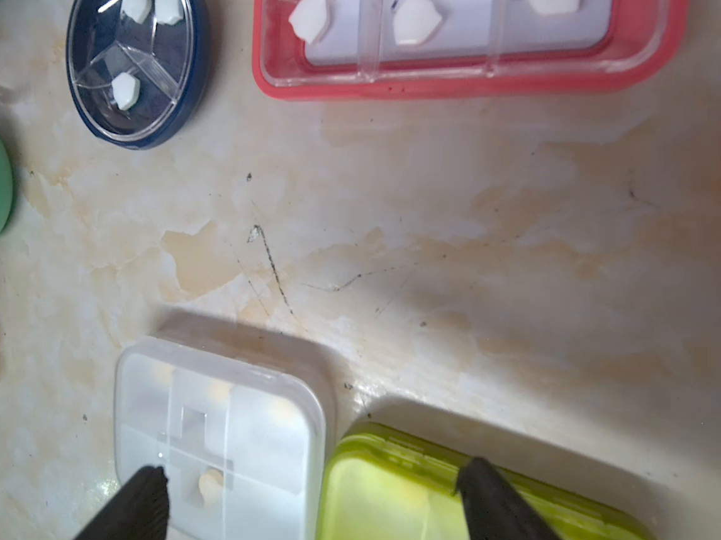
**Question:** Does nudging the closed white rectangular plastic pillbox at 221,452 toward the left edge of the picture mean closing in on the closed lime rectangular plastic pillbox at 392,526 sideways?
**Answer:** No.

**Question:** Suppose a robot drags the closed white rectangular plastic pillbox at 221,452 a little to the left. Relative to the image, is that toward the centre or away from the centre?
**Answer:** Away from the centre.

